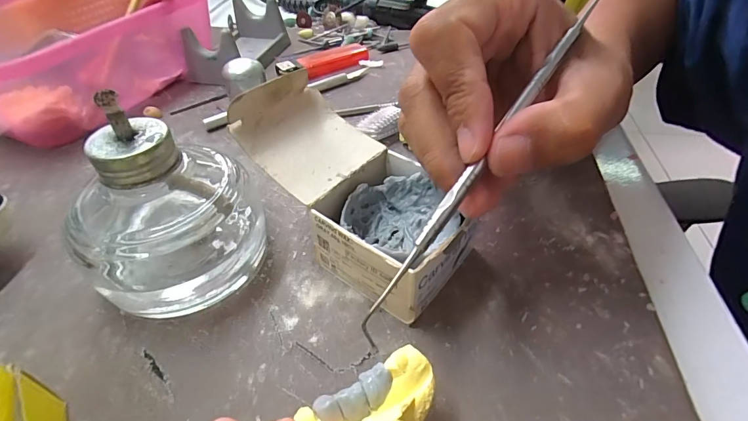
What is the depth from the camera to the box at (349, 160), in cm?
17.4
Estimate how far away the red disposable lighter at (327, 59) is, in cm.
33.1
